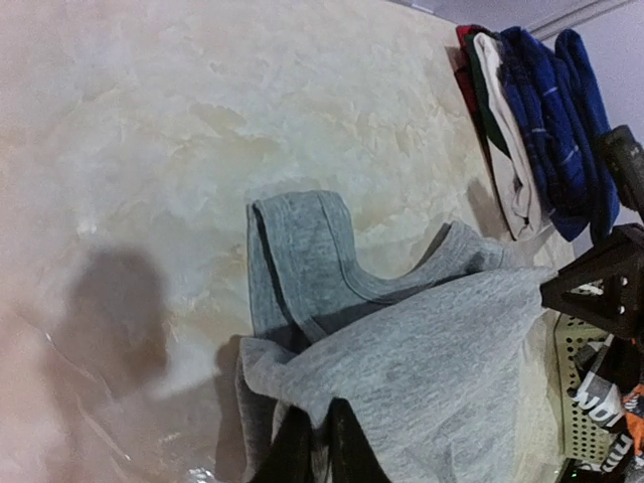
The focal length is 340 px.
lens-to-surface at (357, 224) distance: 8 inches.
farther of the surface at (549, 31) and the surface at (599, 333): The surface at (549, 31).
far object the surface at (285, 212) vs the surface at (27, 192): The surface at (285, 212).
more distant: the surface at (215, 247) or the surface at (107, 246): The surface at (215, 247).
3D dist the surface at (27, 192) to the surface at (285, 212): 5 inches.
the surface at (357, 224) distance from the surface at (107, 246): 5 inches.
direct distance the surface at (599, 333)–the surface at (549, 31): 19 inches.
